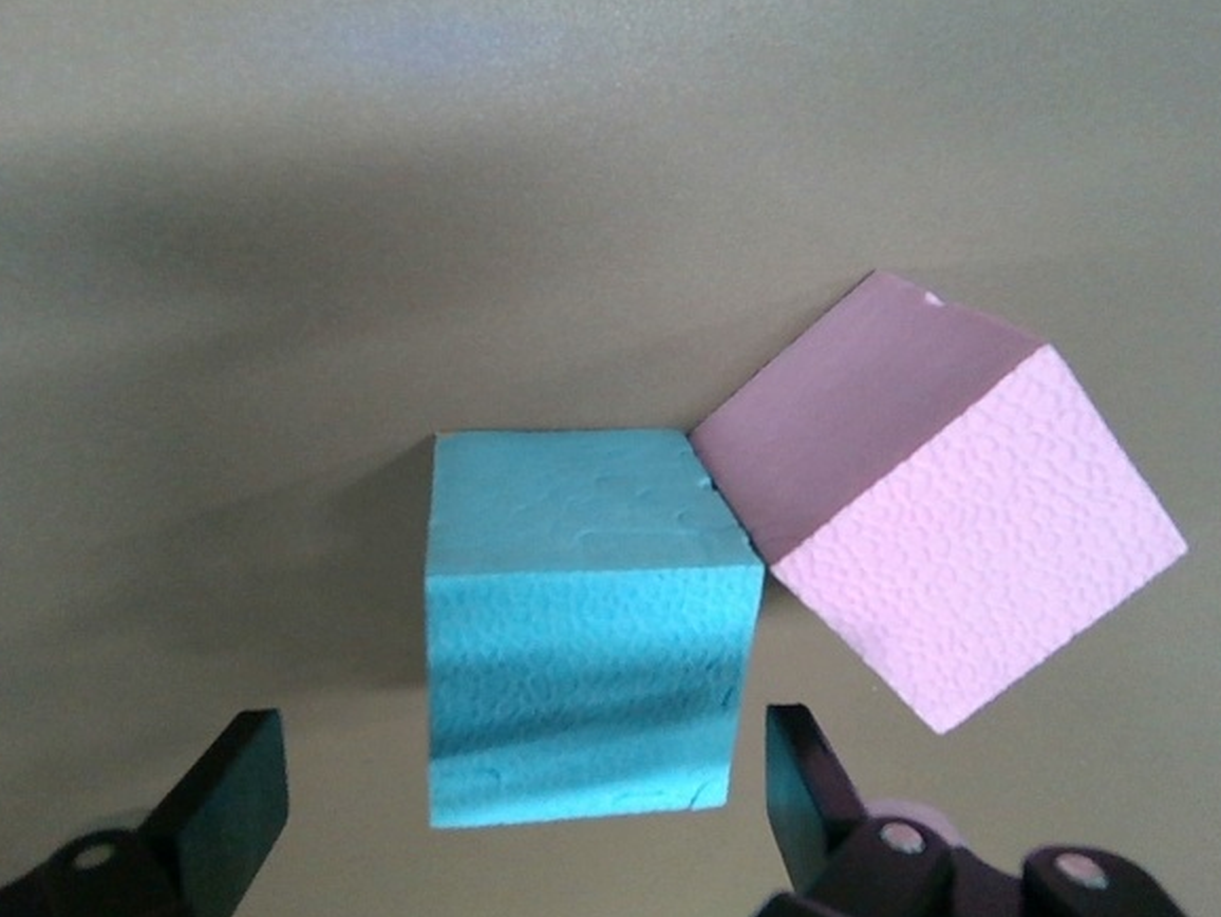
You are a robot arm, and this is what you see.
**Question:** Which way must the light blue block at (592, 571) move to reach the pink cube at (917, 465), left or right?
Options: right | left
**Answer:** right

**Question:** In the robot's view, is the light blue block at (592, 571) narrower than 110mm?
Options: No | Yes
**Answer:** Yes

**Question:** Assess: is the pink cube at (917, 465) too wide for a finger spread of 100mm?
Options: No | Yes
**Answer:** No

